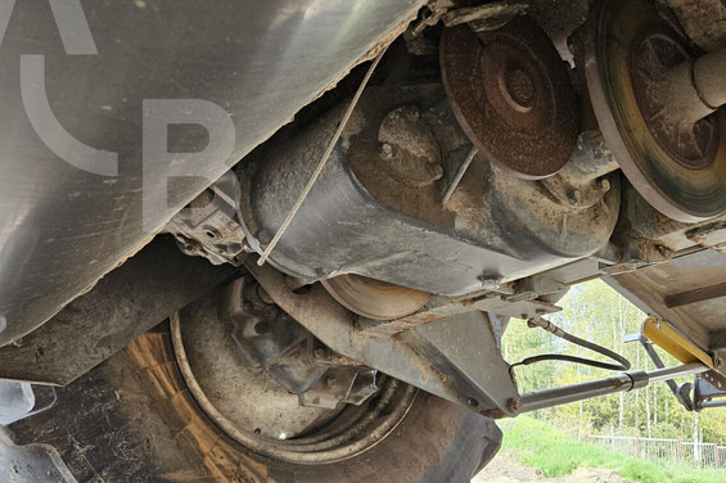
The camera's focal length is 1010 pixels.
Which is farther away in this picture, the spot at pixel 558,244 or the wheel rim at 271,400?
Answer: The farther one is the wheel rim at 271,400.
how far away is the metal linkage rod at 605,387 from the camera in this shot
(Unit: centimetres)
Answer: 272.3 cm, roughly.
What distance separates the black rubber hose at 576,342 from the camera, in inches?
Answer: Its depth is about 104.8 in.
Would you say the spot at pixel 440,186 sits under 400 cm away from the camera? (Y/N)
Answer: Y
